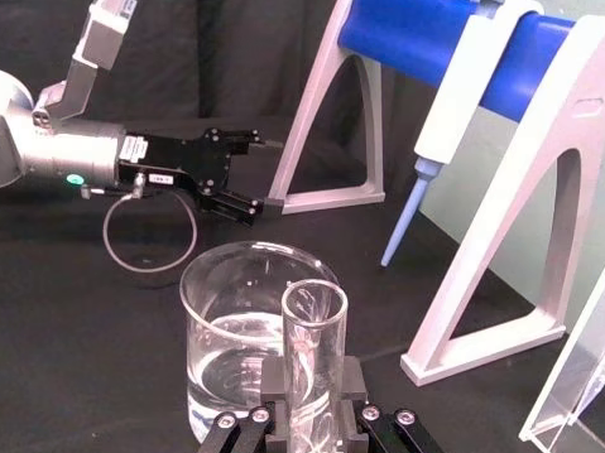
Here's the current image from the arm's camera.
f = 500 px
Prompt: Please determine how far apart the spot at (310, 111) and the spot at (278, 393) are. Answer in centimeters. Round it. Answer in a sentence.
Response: The spot at (310, 111) and the spot at (278, 393) are 46 centimeters apart.

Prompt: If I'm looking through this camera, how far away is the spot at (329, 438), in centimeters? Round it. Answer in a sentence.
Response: In camera coordinates, the spot at (329, 438) has a depth of 15 centimeters.

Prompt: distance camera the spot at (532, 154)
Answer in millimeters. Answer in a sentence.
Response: The range from the camera to the spot at (532, 154) is 323 millimeters.

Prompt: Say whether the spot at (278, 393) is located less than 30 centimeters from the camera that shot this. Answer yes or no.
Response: Yes

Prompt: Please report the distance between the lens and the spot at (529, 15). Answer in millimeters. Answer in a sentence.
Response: The spot at (529, 15) has a depth from the camera of 342 millimeters.

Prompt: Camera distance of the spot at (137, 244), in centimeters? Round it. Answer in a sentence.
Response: Along the camera's viewing axis, the spot at (137, 244) is 52 centimeters out.

